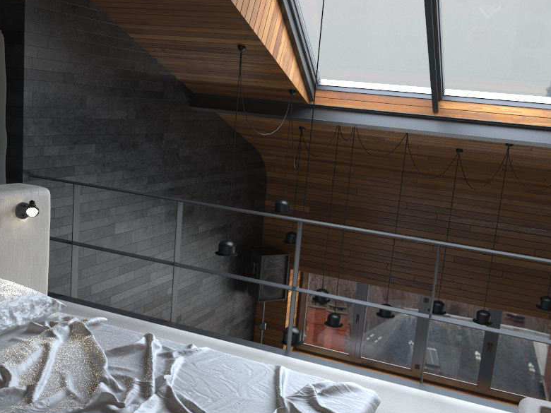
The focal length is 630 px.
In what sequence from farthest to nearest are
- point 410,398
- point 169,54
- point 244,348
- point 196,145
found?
point 196,145 > point 169,54 > point 244,348 > point 410,398

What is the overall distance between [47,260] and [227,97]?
3.87 m

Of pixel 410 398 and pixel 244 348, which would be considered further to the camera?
pixel 244 348

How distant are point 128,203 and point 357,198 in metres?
3.59

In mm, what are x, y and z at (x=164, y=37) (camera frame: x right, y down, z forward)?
(-1009, -1534, 5757)

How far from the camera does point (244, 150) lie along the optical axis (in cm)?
843

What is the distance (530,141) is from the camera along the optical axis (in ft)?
18.5

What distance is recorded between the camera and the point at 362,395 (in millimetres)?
2302

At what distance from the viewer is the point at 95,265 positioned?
19.4 feet

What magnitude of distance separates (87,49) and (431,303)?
359 centimetres

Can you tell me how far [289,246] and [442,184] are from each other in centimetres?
245

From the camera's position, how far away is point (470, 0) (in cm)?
509

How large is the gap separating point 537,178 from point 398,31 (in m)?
2.75

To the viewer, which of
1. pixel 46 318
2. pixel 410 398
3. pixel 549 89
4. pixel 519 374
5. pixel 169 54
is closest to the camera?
pixel 46 318

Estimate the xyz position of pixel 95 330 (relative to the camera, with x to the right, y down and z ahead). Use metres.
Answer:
(-0.78, 0.53, 2.73)

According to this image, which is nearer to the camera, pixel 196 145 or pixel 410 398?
pixel 410 398

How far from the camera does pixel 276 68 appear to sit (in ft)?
19.1

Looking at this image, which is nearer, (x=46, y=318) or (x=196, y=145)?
(x=46, y=318)

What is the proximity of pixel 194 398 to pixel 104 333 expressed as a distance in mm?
692

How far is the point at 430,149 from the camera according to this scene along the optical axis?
7018 millimetres

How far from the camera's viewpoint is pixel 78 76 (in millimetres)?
5374

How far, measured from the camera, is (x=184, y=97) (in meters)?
6.90

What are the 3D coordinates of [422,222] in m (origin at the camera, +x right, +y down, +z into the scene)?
(1.99, 0.21, 8.39)
